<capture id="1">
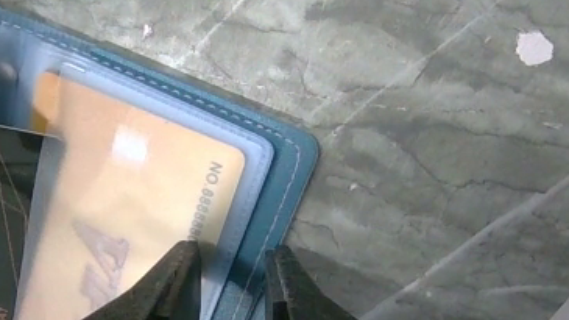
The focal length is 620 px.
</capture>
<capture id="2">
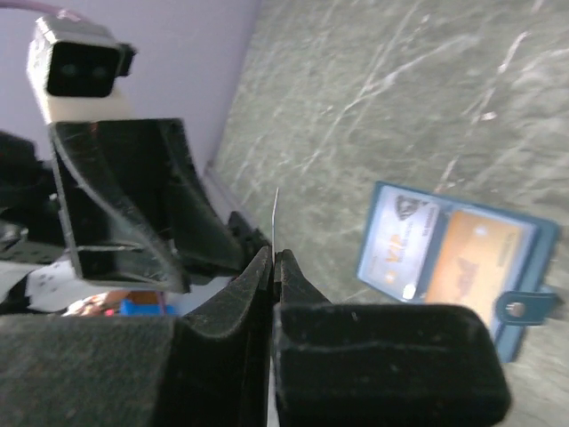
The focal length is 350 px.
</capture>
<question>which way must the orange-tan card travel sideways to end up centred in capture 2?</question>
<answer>Left.</answer>
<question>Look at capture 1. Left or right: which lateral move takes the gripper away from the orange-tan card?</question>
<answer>Right.</answer>
